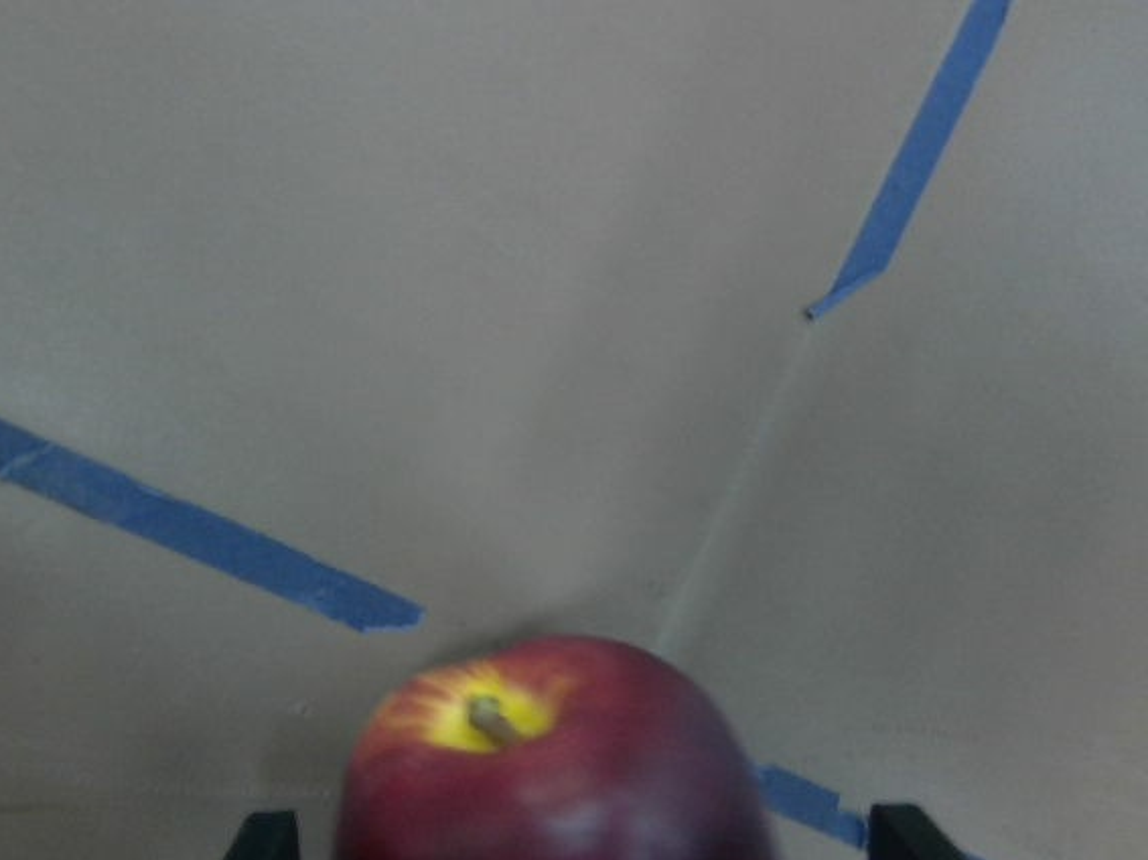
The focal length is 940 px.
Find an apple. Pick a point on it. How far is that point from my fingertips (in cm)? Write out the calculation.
Where the fingertips would meet: at (577, 828), depth ≈ 16.0 cm
Apple: at (560, 832), depth ≈ 16.6 cm
Forward = object depth - fingertip depth = 16.6 - 16.0 = 0.6 cm
Right of the fingertips ≈ -0.2 cm
Down from the fingertips ≈ 0.3 cm
Total distance = sqrt(forward^2 + right^2 + down^2) = sqrt(0.6^2 + (-0.2)^2 + 0.3^2) = 0.7 cm
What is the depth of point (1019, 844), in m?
0.234
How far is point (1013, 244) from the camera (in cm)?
22.1
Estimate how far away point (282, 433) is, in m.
0.187
